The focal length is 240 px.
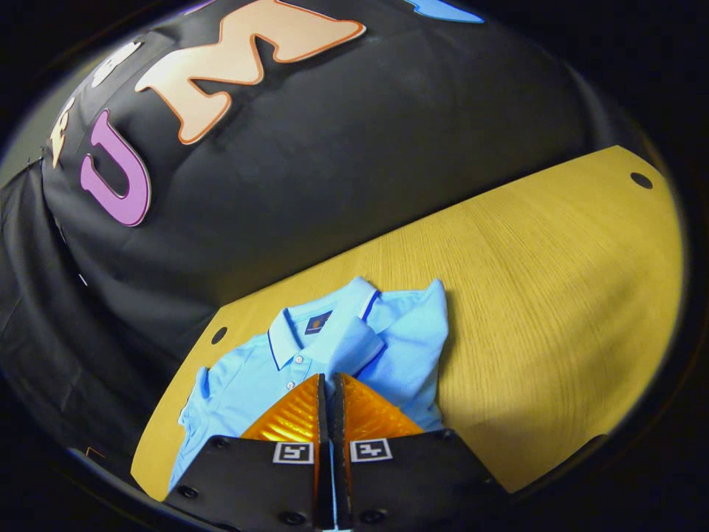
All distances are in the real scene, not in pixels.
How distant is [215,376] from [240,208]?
0.33 metres

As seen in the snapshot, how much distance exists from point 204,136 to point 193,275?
1.180ft

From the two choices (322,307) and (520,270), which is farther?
(322,307)

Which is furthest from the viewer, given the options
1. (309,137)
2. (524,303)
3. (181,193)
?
(181,193)

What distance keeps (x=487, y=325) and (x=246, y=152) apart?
15.69 inches

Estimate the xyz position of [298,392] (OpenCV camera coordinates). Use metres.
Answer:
(-0.030, 0.080, 0.110)

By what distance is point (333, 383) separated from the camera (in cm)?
12.9

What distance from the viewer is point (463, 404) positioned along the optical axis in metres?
0.13

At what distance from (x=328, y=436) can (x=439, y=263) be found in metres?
0.24

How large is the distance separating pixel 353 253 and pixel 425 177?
18.9cm

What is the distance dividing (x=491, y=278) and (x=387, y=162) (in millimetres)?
227

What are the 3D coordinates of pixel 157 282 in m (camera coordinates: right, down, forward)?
(-0.521, 0.046, 0.462)

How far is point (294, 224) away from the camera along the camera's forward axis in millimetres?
384

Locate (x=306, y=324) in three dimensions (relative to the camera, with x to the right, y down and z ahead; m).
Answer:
(-0.065, 0.090, 0.309)

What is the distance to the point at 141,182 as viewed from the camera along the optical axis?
29.5cm

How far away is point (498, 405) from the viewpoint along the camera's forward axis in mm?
109

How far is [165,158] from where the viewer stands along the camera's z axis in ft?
0.92

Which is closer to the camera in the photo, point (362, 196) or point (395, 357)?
point (395, 357)

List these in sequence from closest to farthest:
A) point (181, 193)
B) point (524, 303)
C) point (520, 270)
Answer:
point (524, 303) → point (520, 270) → point (181, 193)

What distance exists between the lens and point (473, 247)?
0.830 feet

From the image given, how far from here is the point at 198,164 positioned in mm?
301

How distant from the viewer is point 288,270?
45.6 cm
